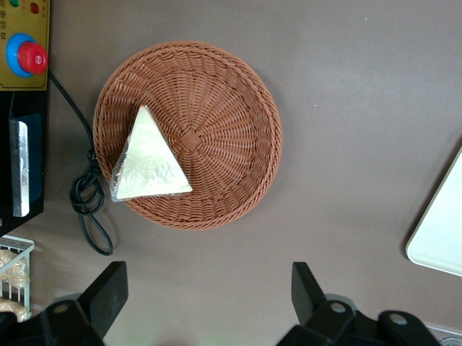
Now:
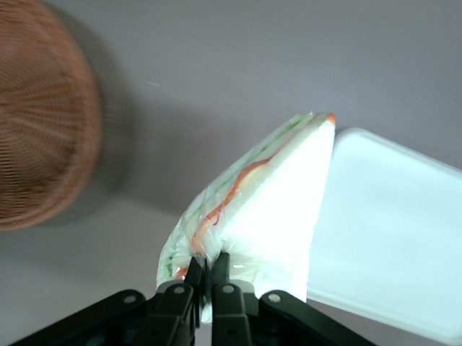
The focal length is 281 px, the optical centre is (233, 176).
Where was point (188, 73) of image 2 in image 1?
[338, 99]
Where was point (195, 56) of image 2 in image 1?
[343, 85]
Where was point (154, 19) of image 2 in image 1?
[312, 60]
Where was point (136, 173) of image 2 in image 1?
[292, 180]
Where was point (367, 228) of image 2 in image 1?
out of view
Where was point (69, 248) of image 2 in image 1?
[235, 242]
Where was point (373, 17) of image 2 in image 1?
out of view
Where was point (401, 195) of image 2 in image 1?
out of view
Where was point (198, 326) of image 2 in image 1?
on the gripper
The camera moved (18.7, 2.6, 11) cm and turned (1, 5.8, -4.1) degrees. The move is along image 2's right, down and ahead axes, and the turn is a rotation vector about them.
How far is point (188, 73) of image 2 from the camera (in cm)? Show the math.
In image 1: (338, 99)
Lens distortion: small
With the camera's turn undone = (338, 99) rotated by (-1, -5.8, 4.1) degrees = (311, 113)
Disparity in x = 311 - 188 = 123 px
Pixels from centre = 311 - 233 = 78 px
Depth = (focal length * move right - pixels from centre * move ahead) / disparity = (281 * 18.7 - 78 * 11) / 123 = (5254.7 - 858) / 123 = 4396.7 / 123 = 35.7 cm
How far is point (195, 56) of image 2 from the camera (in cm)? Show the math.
In image 1: (343, 85)
Lens distortion: small
With the camera's turn undone = (343, 85) rotated by (-1, -5.8, 4.1) degrees = (317, 100)
Disparity in x = 317 - 195 = 122 px
Pixels from centre = 317 - 233 = 84 px
Depth = (focal length * move right - pixels from centre * move ahead) / disparity = (281 * 18.7 - 84 * 11) / 122 = (5254.7 - 924) / 122 = 4330.7 / 122 = 35.5 cm
